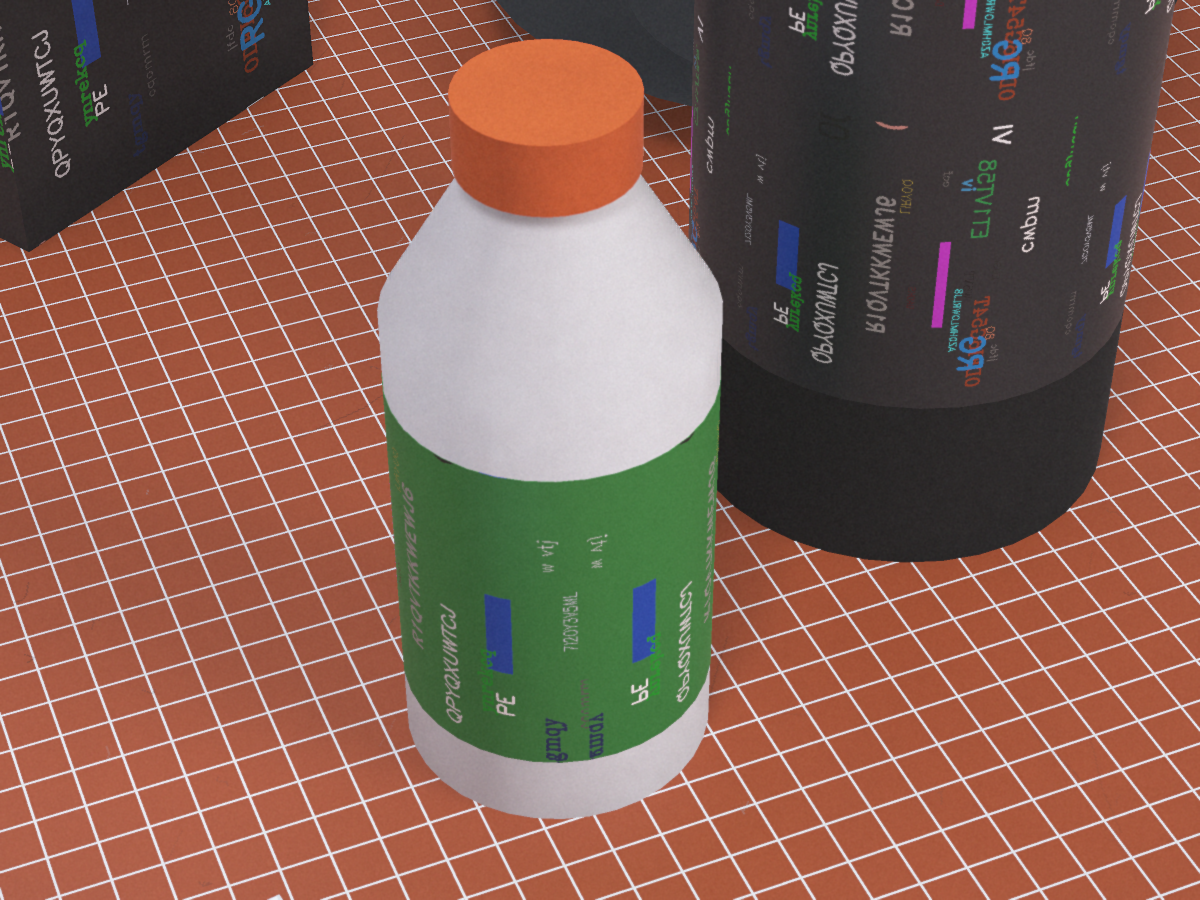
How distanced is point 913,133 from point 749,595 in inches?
4.14

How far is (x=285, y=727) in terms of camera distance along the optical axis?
47.4 centimetres

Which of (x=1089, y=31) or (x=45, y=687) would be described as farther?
(x=45, y=687)

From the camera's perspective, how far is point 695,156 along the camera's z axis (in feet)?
1.60

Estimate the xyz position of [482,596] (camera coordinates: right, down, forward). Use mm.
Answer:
(-20, 24, 424)

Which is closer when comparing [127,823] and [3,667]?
[127,823]

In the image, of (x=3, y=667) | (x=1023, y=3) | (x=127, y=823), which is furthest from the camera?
(x=3, y=667)

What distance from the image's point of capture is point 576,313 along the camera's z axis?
39.3 cm

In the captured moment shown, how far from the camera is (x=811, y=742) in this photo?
47.1cm

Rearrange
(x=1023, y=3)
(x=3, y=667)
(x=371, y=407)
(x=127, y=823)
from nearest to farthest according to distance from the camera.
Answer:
(x=1023, y=3) → (x=127, y=823) → (x=3, y=667) → (x=371, y=407)

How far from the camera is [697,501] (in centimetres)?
42.6

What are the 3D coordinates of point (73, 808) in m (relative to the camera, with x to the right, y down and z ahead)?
(-0.095, 0.065, 0.459)

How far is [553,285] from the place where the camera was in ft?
1.28

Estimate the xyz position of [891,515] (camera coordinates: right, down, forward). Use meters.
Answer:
(0.057, 0.013, 0.500)

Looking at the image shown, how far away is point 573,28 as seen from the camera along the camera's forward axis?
633 mm

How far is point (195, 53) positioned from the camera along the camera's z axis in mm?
607

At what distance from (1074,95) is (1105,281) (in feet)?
0.17

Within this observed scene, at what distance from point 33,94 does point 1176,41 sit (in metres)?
0.29

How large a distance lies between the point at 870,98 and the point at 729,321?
0.07 m

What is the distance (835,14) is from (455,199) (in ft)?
0.26

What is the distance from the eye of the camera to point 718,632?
0.49m

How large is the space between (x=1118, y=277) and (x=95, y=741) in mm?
212

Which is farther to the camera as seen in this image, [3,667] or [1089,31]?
[3,667]
